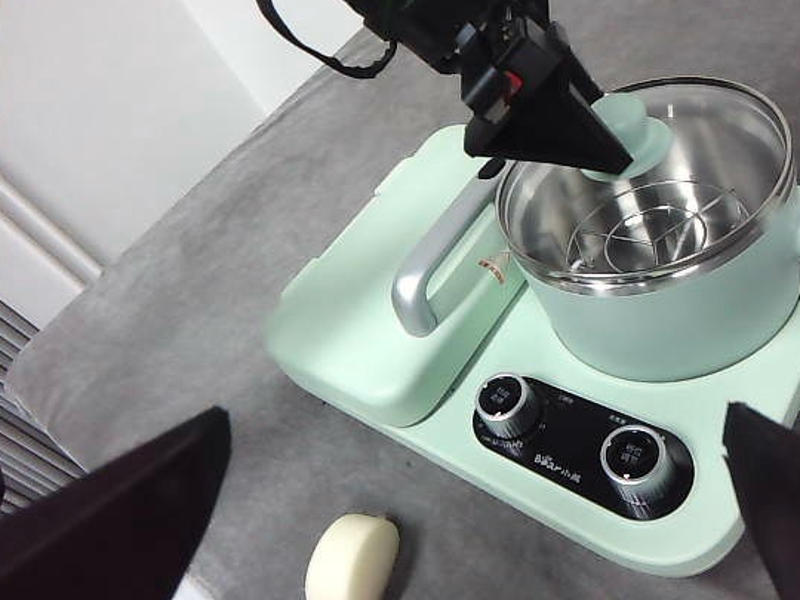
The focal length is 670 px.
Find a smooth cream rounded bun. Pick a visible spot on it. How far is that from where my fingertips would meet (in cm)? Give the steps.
Where the fingertips would meet: at (480, 426), depth ≈ 12.3 cm
Smooth cream rounded bun: at (353, 556), depth ≈ 39.5 cm
Forward = object depth - fingertip depth = 39.5 - 12.3 = 27.2 cm
Right of the fingertips ≈ -7.3 cm
Down from the fingertips ≈ 14.1 cm
Straight-line distance = sqrt(forward^2 + right^2 + down^2) = sqrt(27.2^2 + (-7.3)^2 + 14.1^2) = 31.5 cm
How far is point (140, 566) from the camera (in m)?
0.096
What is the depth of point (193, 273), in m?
0.771
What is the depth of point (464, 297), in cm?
43.3
